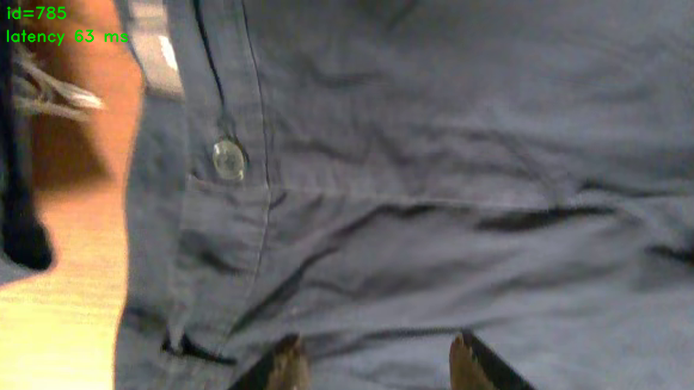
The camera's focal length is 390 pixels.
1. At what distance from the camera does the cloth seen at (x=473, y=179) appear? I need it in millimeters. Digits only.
202
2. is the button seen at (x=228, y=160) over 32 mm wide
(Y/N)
N
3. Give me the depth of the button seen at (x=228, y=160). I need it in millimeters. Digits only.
189
